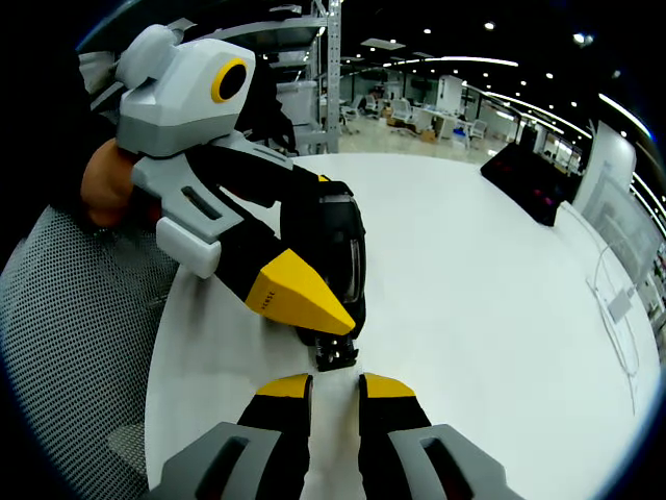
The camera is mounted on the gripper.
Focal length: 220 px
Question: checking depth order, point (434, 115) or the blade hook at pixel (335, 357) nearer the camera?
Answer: the blade hook at pixel (335, 357)

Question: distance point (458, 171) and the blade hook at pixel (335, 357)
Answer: about 47.6 centimeters

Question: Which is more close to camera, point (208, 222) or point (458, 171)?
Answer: point (208, 222)

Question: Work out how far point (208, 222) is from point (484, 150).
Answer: about 479.8 centimeters

